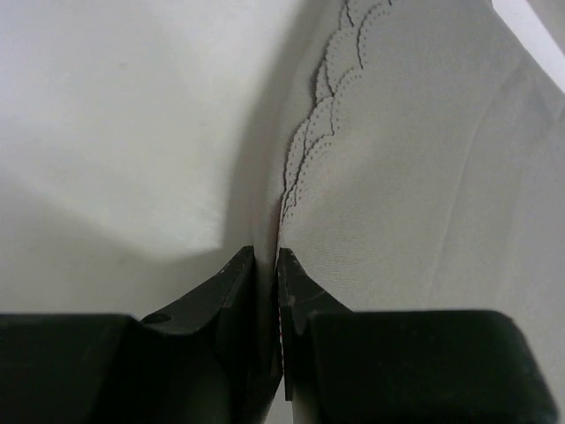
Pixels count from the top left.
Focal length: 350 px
| range to point (67,156) (m) | 0.126 |
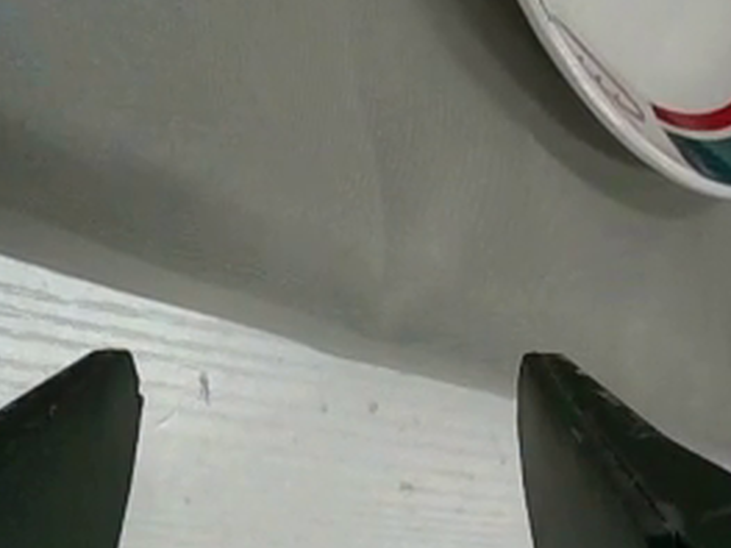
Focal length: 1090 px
| range to point (432,490) (m) | 0.249 |
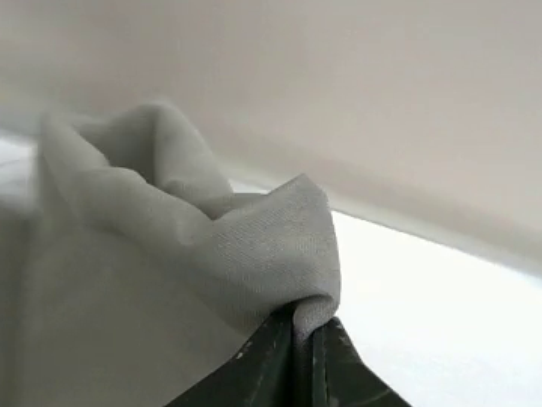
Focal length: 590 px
| range to point (491,223) (m) | 0.459 |
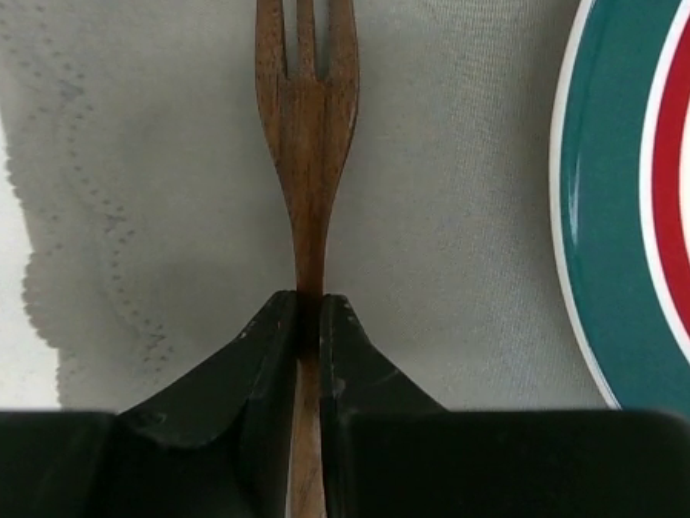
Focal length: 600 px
| range to point (149,240) (m) | 0.159 |
